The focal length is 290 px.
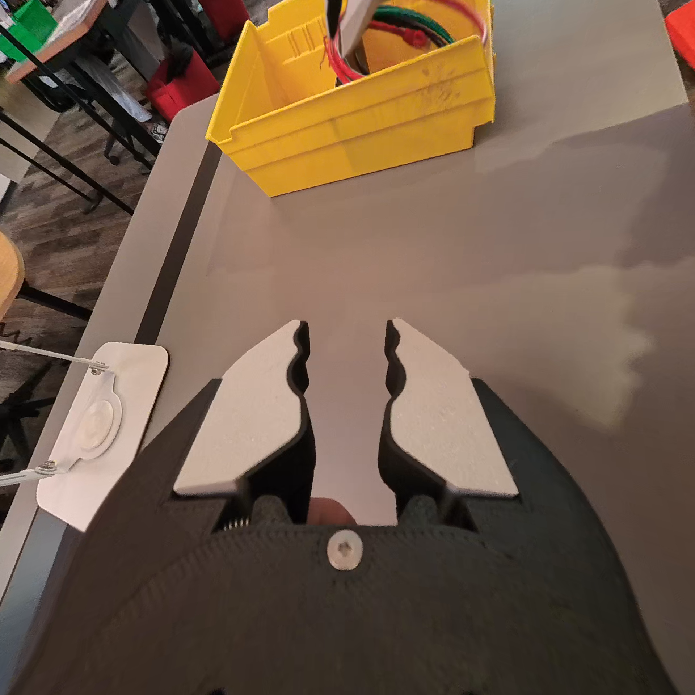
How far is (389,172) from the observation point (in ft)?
1.134

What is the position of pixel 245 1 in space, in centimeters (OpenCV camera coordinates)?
(-91.9, -312.6, 263.8)

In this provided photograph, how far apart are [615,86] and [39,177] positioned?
192.43 inches

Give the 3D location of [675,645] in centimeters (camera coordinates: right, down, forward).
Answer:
(17.7, 16.1, 15.8)

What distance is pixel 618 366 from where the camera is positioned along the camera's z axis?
20.6 centimetres

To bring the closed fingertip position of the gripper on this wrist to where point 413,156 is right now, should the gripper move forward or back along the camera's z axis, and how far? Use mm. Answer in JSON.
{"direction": "forward", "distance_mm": 185}

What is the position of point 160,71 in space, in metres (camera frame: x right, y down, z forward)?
(-1.290, -1.905, 2.012)

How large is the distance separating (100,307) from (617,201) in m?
0.684

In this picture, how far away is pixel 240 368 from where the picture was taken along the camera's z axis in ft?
0.315

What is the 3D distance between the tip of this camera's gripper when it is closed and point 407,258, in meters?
0.186

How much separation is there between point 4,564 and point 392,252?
24.35 inches

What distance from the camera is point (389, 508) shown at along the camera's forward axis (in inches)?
9.11

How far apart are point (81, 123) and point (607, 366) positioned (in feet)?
16.482

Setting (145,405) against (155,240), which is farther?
(155,240)

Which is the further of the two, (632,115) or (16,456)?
(16,456)

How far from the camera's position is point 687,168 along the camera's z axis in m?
0.230

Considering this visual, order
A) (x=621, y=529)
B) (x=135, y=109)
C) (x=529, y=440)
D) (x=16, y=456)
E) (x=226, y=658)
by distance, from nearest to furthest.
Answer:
(x=226, y=658) → (x=529, y=440) → (x=621, y=529) → (x=16, y=456) → (x=135, y=109)

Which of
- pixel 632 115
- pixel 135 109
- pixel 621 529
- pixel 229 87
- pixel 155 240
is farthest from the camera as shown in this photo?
pixel 135 109

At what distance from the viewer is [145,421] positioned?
35.6cm

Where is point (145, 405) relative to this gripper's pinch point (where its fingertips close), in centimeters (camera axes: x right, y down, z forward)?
(-25.2, 8.4, 22.1)

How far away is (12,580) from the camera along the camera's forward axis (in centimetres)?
35.8

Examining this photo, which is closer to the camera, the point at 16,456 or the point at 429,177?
the point at 429,177

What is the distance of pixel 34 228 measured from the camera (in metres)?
2.737

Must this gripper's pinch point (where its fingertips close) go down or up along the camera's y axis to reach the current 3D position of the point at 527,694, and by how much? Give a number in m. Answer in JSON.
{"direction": "down", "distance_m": 0.054}

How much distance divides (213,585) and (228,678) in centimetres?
1.1

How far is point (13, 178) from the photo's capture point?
3.373 meters

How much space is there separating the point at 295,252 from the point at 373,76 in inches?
7.12
